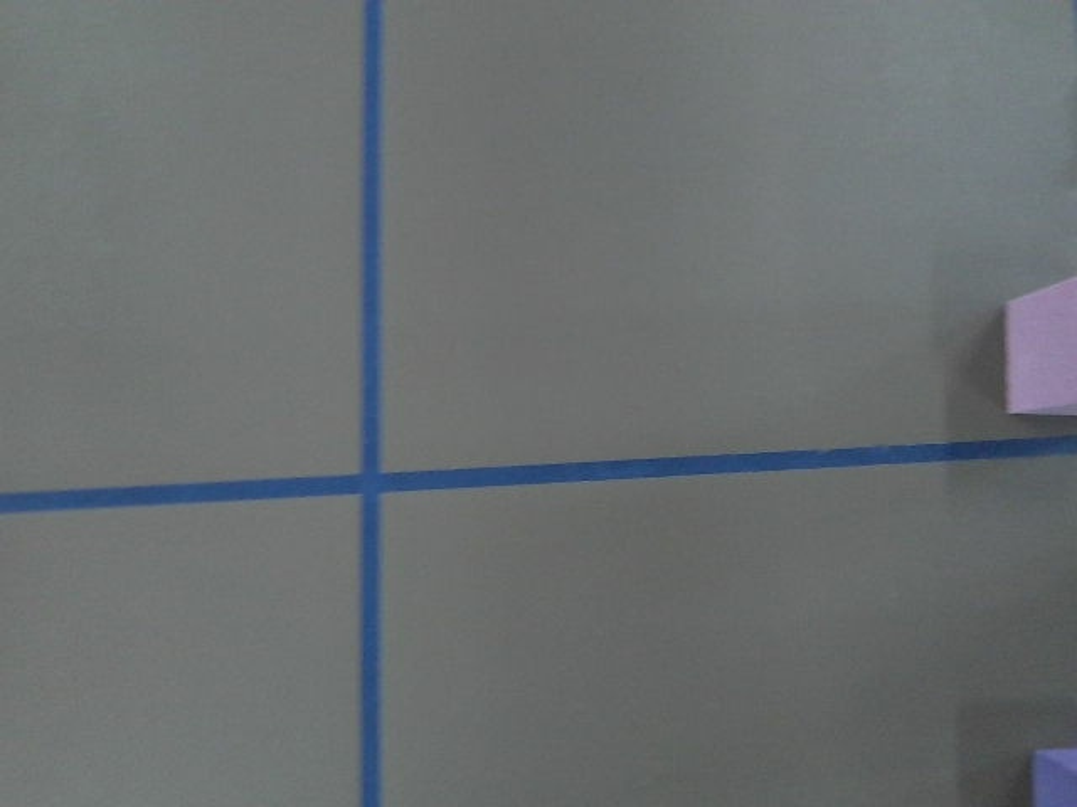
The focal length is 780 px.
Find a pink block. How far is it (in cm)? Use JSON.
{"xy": [1040, 318], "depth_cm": 38.0}
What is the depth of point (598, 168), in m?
0.39
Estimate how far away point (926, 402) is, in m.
0.39
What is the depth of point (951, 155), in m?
0.40
